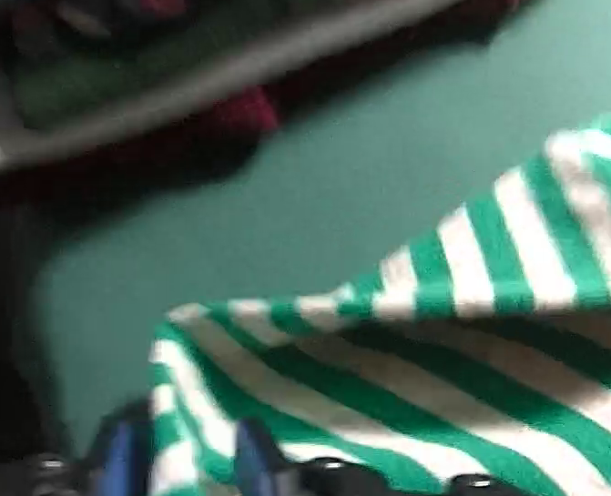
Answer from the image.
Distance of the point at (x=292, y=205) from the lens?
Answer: Estimated at 22.5cm.
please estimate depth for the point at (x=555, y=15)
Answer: The point at (x=555, y=15) sits about 23.8cm away.
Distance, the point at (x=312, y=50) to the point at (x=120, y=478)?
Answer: About 15.6cm.
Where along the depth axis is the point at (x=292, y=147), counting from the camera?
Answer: 23.7cm, roughly.
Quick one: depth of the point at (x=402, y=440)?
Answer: Around 16.5cm.
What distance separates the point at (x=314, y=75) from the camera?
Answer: Roughly 23.4cm.
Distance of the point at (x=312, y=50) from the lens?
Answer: The camera is 21.8cm from the point at (x=312, y=50).
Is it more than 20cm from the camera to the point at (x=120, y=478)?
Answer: No
